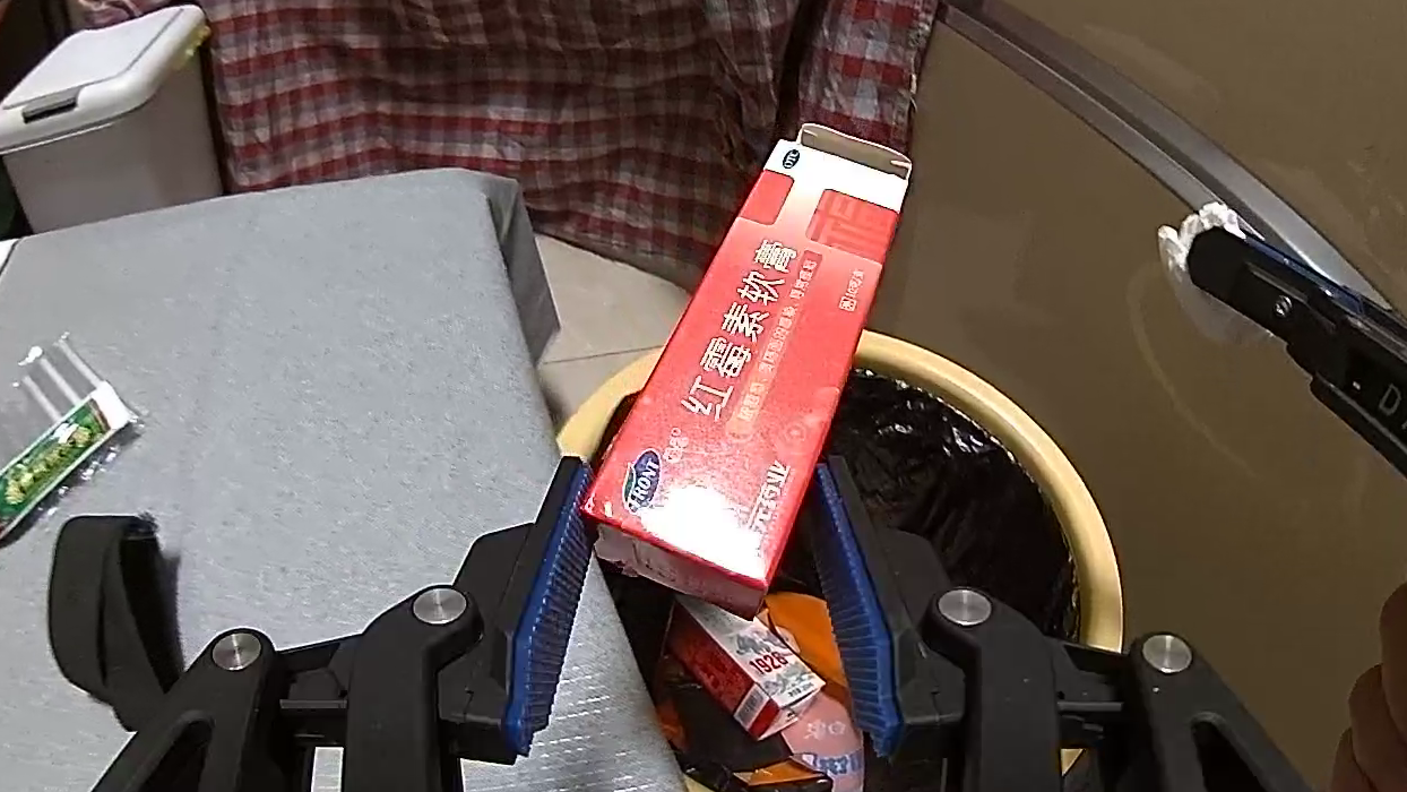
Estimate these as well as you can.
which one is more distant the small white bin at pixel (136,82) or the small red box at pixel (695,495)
The more distant is the small white bin.
